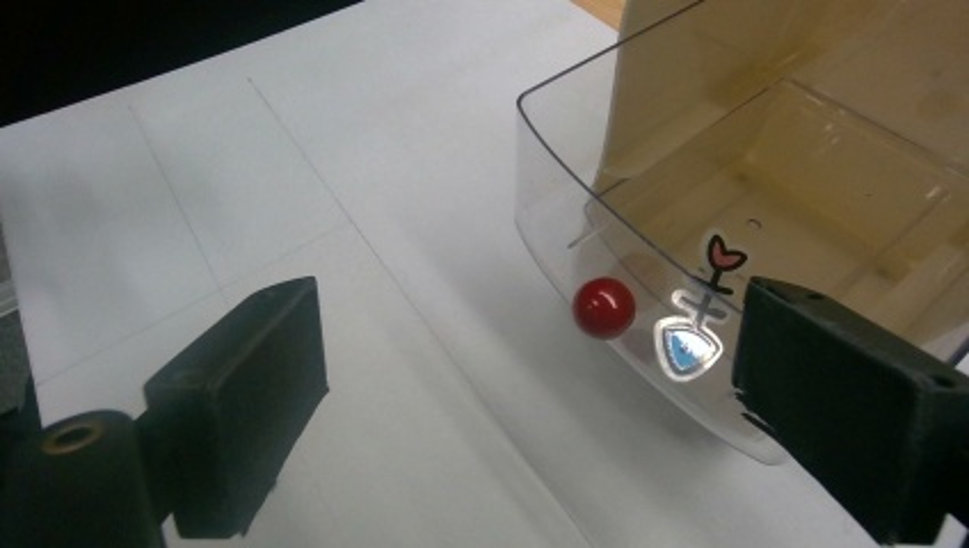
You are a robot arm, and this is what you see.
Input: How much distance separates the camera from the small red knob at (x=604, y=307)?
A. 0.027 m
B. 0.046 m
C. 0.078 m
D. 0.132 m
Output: D
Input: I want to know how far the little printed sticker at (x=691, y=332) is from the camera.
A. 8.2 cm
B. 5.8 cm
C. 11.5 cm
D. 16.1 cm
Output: D
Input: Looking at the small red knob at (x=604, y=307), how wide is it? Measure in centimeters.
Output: 1.7 cm
